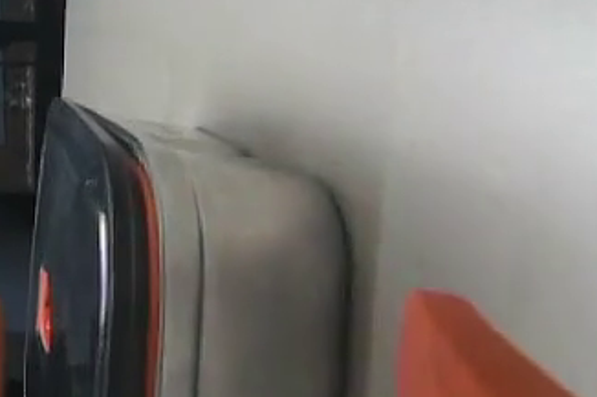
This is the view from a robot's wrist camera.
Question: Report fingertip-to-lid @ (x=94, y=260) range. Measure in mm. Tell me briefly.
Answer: 123mm in a straight line.

